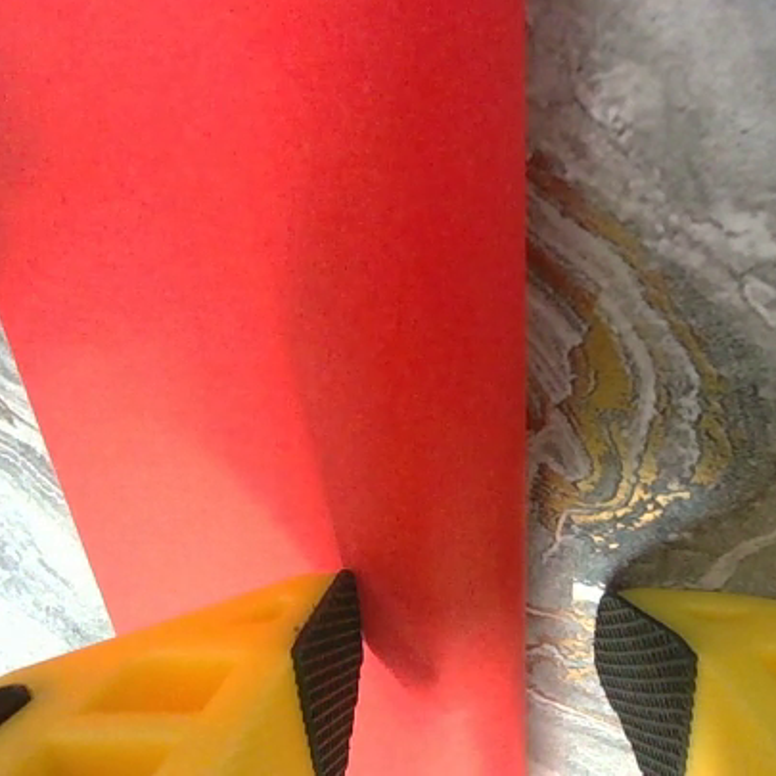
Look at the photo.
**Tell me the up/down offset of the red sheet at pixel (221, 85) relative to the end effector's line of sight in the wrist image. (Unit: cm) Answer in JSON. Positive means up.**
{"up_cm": 6}

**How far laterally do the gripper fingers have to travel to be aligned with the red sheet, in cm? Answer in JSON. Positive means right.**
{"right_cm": -3}

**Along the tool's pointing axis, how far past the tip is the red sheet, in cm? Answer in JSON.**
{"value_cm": 1}

